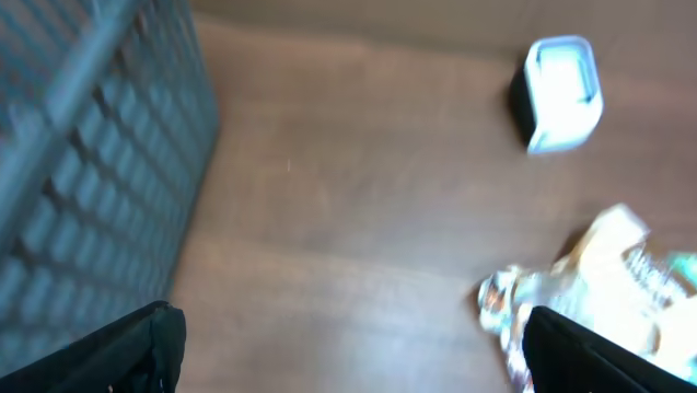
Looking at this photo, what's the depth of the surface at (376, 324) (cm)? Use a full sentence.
The surface at (376, 324) is at a depth of 39.4 centimetres.
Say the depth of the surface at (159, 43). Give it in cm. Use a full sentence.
From the lens, the surface at (159, 43) is about 30.2 centimetres away.
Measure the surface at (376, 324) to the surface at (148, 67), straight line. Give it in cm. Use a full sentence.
Measured in 3D, the distance from the surface at (376, 324) to the surface at (148, 67) is 33.3 centimetres.
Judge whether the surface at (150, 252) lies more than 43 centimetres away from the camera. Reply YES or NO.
NO
